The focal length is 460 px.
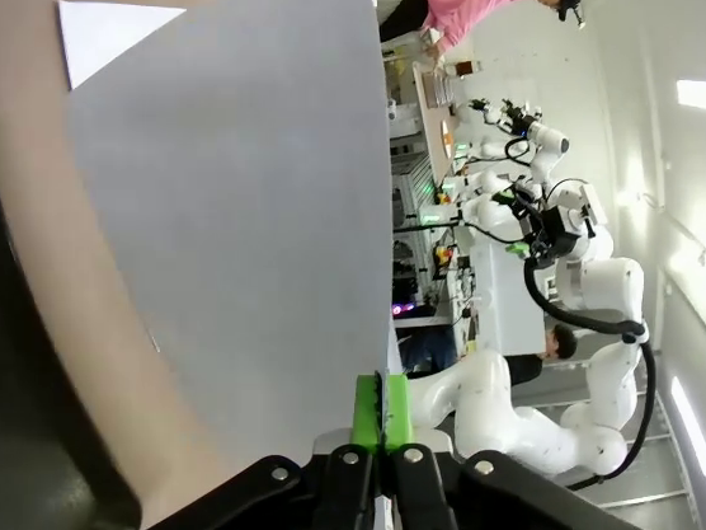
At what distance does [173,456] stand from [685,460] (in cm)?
413.9

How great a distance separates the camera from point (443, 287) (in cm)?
262.1

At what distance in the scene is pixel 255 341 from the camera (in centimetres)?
17.6

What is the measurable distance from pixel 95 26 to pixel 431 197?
99.86 inches

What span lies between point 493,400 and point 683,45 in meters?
3.168

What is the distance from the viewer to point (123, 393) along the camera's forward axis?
0.314 m

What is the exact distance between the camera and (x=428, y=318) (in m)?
2.611

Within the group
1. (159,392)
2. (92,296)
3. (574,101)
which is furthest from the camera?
(574,101)

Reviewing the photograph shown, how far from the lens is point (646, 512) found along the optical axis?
103.86 inches

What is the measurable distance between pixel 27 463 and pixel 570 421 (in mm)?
1069

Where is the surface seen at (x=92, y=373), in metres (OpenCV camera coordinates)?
(-0.188, 0.078, 0.288)

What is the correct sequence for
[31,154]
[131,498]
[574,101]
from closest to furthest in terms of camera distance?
1. [31,154]
2. [131,498]
3. [574,101]

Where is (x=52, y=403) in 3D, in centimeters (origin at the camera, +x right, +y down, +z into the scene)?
(-19.0, 8.9, 23.8)

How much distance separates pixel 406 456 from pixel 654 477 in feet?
13.455

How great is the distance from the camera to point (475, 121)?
483.5 cm

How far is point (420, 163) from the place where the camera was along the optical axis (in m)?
2.552

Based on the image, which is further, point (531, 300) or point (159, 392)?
point (531, 300)

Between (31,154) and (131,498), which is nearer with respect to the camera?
(31,154)

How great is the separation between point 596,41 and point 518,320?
3952 millimetres

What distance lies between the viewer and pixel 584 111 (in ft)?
15.274

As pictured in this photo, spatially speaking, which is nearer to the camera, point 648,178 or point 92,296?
point 92,296

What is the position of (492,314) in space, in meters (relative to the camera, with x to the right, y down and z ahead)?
(0.756, 0.272, 2.415)

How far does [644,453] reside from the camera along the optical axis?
10.471ft
